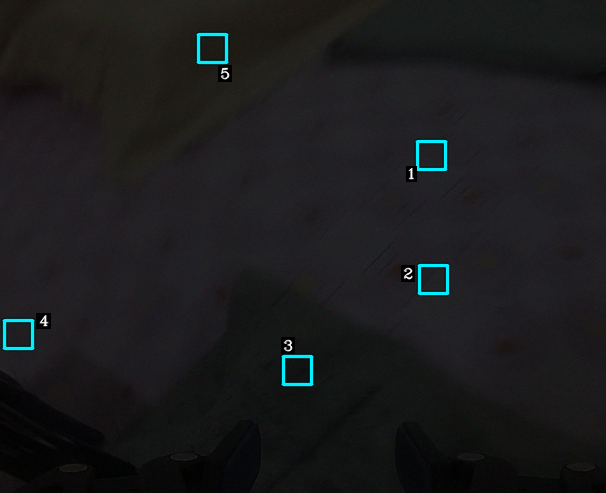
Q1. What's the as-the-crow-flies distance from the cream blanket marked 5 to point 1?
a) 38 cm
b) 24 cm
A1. b)

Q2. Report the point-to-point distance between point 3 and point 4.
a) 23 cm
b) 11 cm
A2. a)

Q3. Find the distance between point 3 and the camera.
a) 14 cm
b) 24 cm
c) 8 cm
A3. b)

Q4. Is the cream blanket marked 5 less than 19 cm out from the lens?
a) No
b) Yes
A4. a)

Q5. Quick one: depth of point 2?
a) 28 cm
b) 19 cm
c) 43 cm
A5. a)

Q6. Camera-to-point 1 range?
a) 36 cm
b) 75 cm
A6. a)

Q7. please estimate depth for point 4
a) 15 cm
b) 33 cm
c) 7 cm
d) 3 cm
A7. b)

